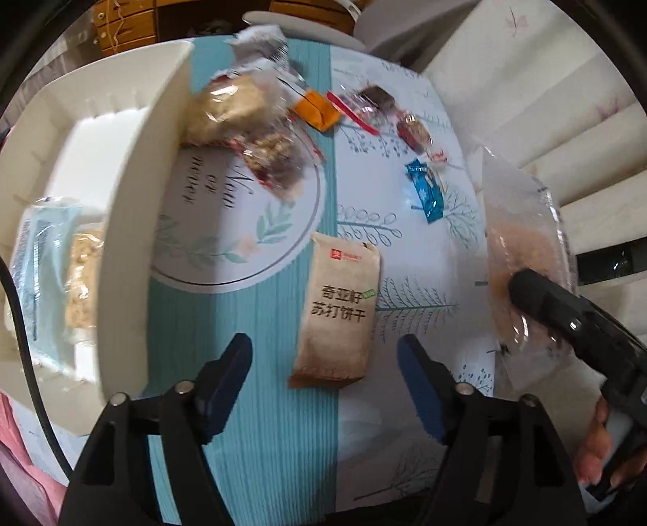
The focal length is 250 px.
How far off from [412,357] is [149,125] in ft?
0.66

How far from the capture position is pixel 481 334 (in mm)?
260

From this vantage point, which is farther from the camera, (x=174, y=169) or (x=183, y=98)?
(x=174, y=169)

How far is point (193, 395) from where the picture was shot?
67 millimetres

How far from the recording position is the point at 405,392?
8.62 inches

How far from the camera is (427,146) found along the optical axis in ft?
0.83

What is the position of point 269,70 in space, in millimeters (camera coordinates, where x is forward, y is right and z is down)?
(189, -54, -212)

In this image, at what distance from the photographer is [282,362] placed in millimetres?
193

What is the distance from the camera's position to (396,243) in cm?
24.2

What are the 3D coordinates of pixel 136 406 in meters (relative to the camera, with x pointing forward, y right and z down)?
(0.060, -0.065, 0.046)

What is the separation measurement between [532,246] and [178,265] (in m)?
0.23

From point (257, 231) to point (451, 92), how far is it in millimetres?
439

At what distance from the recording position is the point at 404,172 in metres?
0.26

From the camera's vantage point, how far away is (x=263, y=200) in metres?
0.21

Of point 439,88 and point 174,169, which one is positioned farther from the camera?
point 439,88

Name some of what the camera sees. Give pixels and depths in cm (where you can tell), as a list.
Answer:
- orange packet (318, 109): 21.9 cm
- blue packet (425, 194): 24.8 cm
- brown cracker packet (338, 320): 20.5 cm
- red-edged clear packet (364, 105)
- white divided box (134, 227): 12.7 cm

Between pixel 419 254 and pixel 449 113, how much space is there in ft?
1.08

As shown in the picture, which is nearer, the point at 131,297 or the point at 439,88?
the point at 131,297
